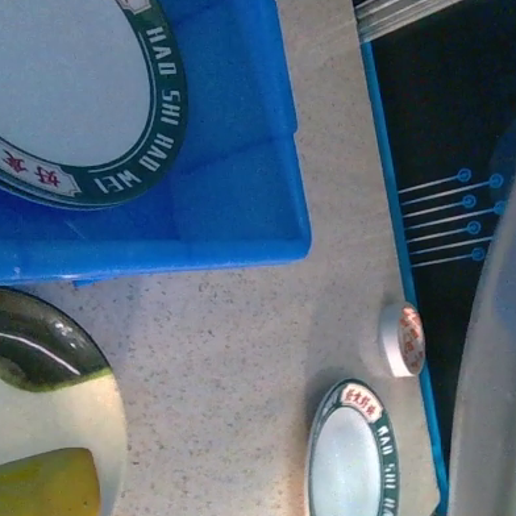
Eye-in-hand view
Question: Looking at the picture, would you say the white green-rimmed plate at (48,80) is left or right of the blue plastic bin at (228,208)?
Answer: left

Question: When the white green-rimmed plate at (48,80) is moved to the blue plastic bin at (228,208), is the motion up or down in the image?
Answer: down

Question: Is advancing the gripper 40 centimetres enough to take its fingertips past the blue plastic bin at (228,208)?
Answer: yes

